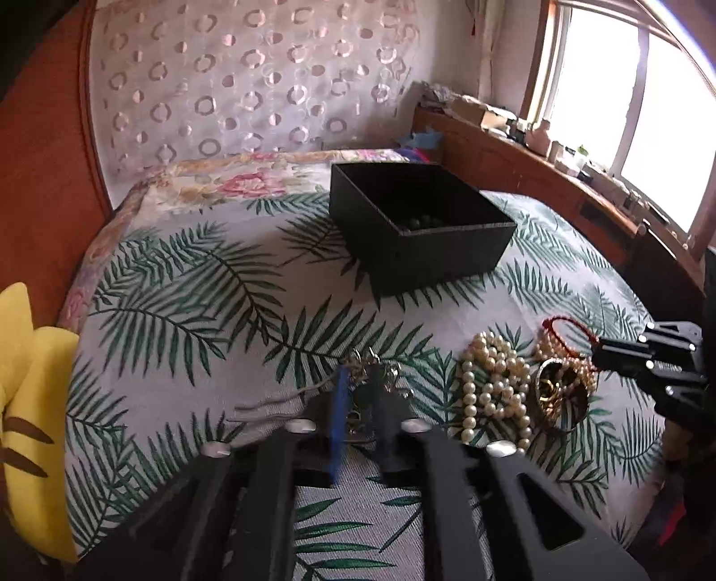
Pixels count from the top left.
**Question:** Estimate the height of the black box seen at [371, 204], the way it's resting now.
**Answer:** around 0.058 meters

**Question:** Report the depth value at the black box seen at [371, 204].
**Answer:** around 0.182 meters

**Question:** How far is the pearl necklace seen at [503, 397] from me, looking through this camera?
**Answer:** around 0.149 meters

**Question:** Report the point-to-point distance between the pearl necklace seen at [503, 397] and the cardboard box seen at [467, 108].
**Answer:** around 1.935 meters

